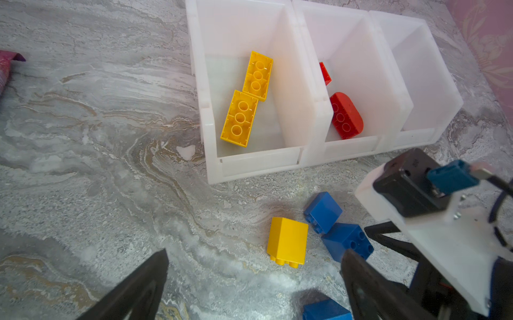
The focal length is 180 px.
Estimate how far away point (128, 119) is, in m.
0.207
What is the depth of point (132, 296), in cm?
6.9
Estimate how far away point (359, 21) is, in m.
0.250
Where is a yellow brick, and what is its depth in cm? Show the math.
Position in the image: (236, 132)
Opposite edges: (233, 143), (247, 94)
Apparent size = sqrt((247 - 233)^2 + (143 - 94)^2) = 51 px
Physical size ≈ 6.2 cm
Depth = focal length * physical size / apparent size = 180 * 6.2 / 51 = 21.9 cm
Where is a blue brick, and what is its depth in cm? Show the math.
Position in the image: (323, 211)
Opposite edges: (310, 203), (334, 222)
Apparent size = sqrt((334 - 310)^2 + (222 - 203)^2) = 31 px
Physical size ≈ 3.7 cm
Depth = focal length * physical size / apparent size = 180 * 3.7 / 31 = 21.5 cm
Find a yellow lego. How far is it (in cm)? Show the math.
Position in the image: (289, 231)
Opposite edges: (268, 239), (306, 245)
Apparent size = sqrt((306 - 268)^2 + (245 - 239)^2) = 38 px
Physical size ≈ 4.1 cm
Depth = focal length * physical size / apparent size = 180 * 4.1 / 38 = 19.4 cm
